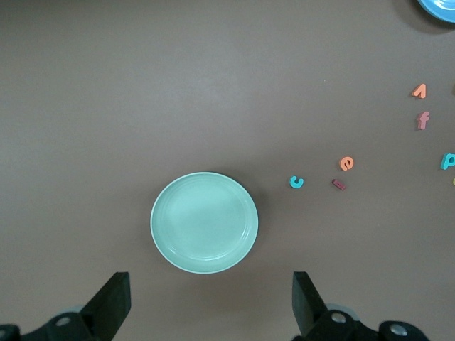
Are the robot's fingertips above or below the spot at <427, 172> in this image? Below.
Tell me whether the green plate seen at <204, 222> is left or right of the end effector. Left.
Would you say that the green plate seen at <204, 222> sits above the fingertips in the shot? Yes.
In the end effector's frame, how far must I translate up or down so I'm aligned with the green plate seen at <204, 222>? Down: 6.2 cm.
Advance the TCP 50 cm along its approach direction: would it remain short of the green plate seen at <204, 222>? No.
